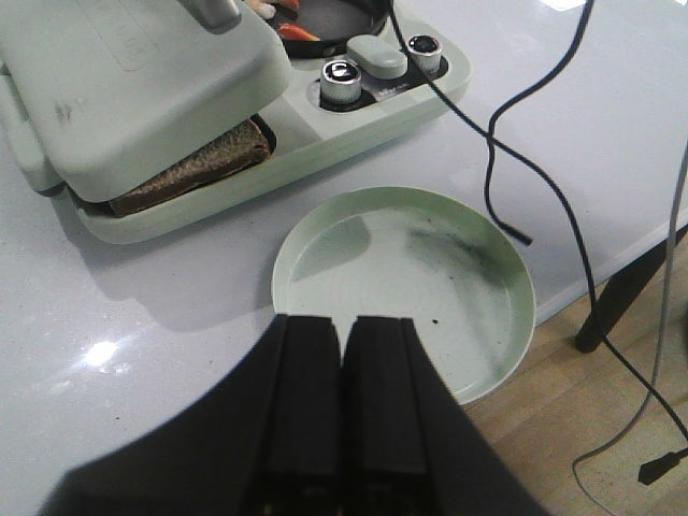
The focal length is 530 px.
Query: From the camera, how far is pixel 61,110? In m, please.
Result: 0.335 meters
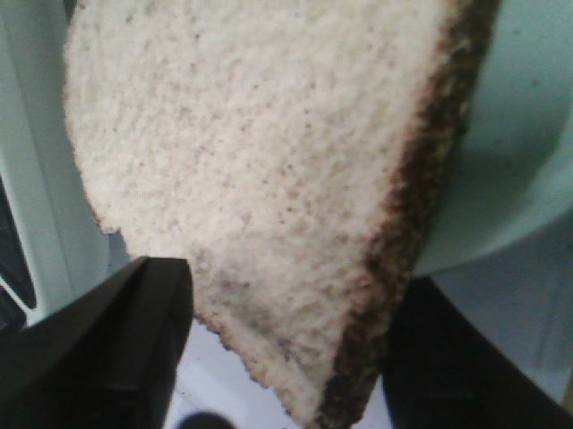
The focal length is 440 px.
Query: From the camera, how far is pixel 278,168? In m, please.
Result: 0.104 meters
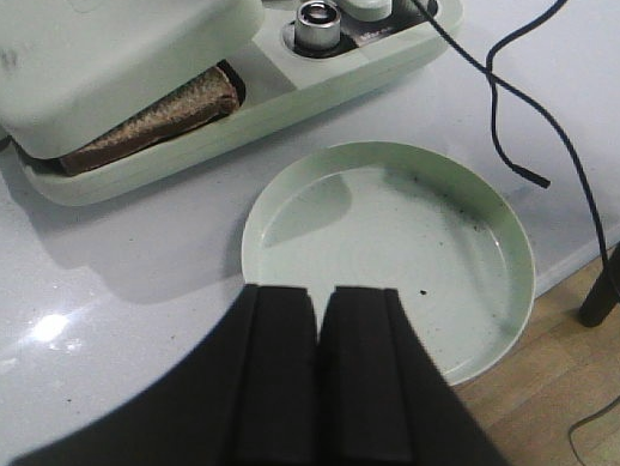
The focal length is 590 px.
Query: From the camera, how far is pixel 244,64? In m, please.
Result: 0.406 meters
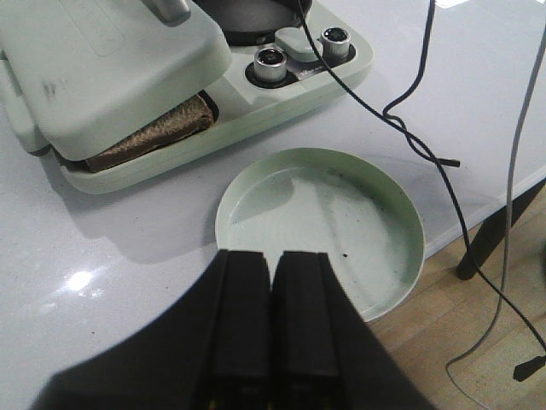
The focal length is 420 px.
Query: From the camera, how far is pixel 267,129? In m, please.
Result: 0.464 meters
